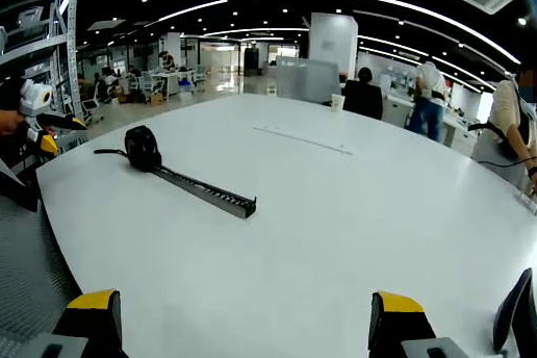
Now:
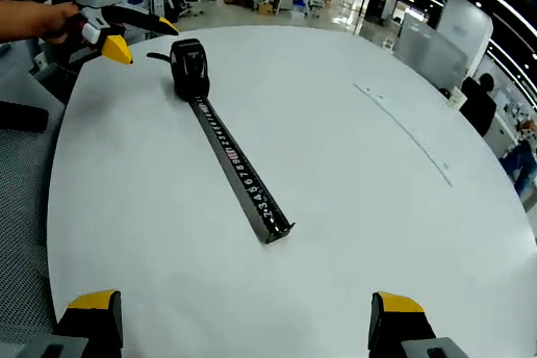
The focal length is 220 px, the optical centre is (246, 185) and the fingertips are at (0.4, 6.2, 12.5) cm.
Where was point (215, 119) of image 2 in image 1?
[176, 174]
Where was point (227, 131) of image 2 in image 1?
[188, 177]
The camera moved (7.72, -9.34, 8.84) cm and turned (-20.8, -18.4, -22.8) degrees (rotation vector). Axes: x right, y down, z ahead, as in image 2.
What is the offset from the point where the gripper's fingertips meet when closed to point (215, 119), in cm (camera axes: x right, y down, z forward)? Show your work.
Same point in image 1: (176, 174)
Lens distortion: small
With the camera's turn undone = (176, 174) rotated by (20.8, 18.4, 22.8) degrees = (271, 78)
Disparity in x = 271 − 215 = 56 px
Pixels from centre = 271 − 246 = 25 px
Depth = (focal length × move right − pixels from centre × move ahead) / disparity = (220 × 7.72 − 25 × 8.84) / 56 = (1698.4 − 221) / 56 = 1477.4 / 56 = 26.4 cm
Right of the camera ≈ -3.8 cm
Down from the camera ≈ -8.3 cm
Offset = (right, down, depth) − fingertips = (-3.8, -8.3, 26.4) − (0.4, 6.2, 12.5) = (-4.2, -14.5, 13.9) cm
Would the fingertips close on that exact spot? no
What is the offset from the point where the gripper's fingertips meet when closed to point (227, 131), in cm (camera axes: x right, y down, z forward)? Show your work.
Same point in image 1: (188, 177)
Lens distortion: small
With the camera's turn undone = (188, 177) rotated by (20.8, 18.4, 22.8) degrees = (282, 85)
Disparity in x = 282 − 227 = 55 px
Pixels from centre = 282 − 246 = 36 px
Depth = (focal length × move right − pixels from centre × move ahead) / disparity = (220 × 7.72 − 36 × 8.84) / 55 = (1698.4 − 318.24) / 55 = 1380.16 / 55 = 25.1 cm
Right of the camera ≈ -2.3 cm
Down from the camera ≈ -6.3 cm
Offset = (right, down, depth) − fingertips = (-2.3, -6.3, 25.1) − (0.4, 6.2, 12.5) = (-2.7, -12.5, 12.6) cm
Would the fingertips close on that exact spot? no
